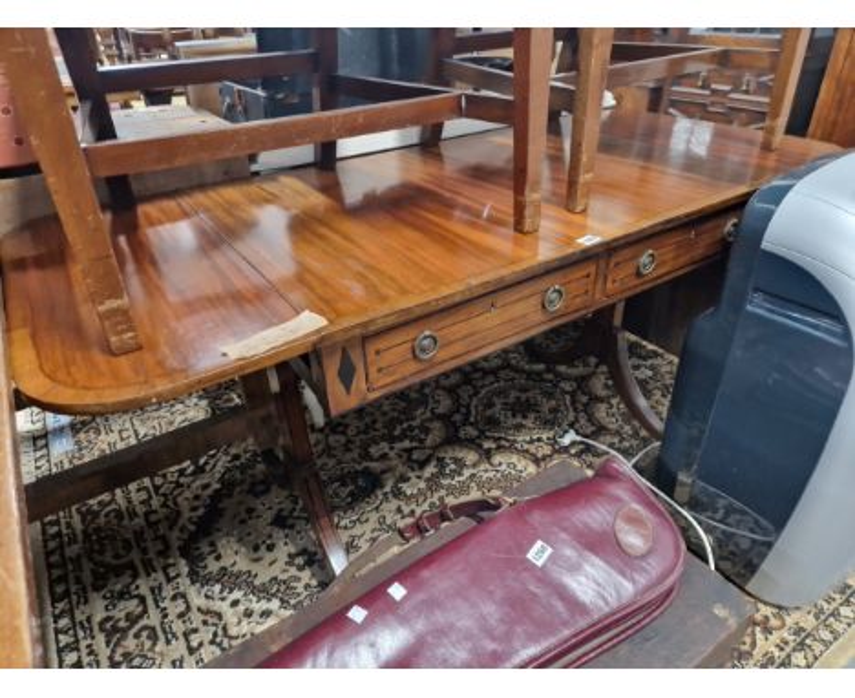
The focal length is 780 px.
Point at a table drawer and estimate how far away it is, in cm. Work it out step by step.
Position in the image: (477, 326)
Edges: (368, 368), (594, 278)
Apparent size = sqrt((594 - 368)**2 + (368 - 278)**2) = 243 px
Real size ~ 37.0 cm
Depth = focal length * real size / apparent size = 780 * 37.0 / 243 = 118.8 cm
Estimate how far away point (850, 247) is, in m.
1.050
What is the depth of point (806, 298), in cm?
112.2
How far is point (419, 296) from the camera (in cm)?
109.3
